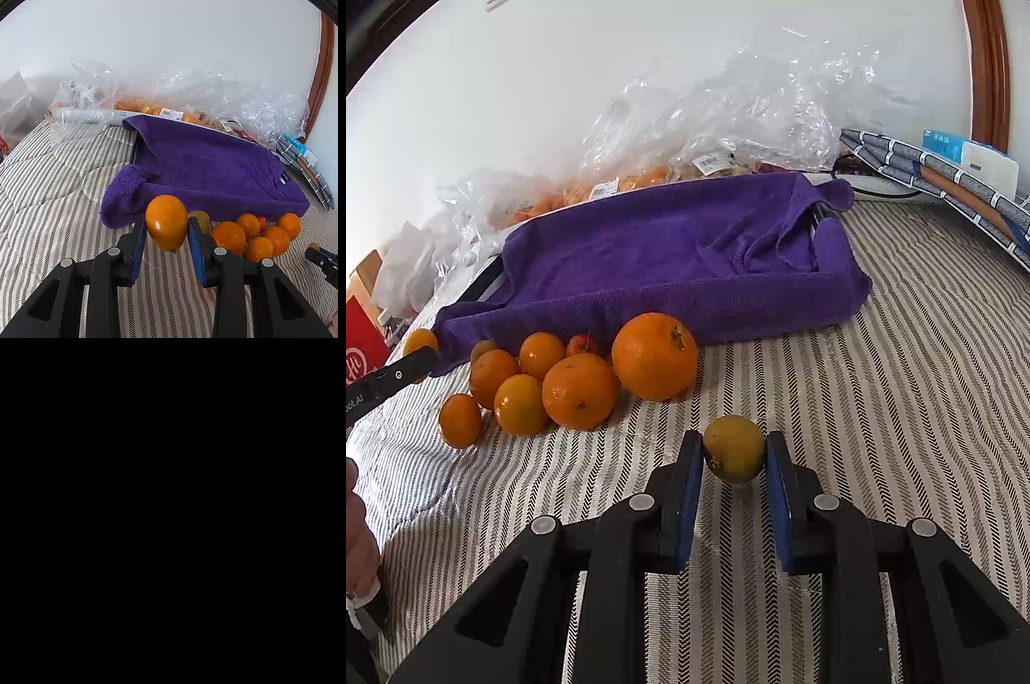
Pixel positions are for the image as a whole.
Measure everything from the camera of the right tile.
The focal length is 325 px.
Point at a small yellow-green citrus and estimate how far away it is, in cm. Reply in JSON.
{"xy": [734, 447], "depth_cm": 10.7}
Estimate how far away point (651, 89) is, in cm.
34.8
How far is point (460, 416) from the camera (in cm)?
14.3
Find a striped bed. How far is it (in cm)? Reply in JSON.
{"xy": [965, 379], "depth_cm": 14.4}
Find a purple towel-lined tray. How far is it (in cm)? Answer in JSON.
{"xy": [675, 247], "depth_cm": 26.2}
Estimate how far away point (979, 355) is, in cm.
15.2
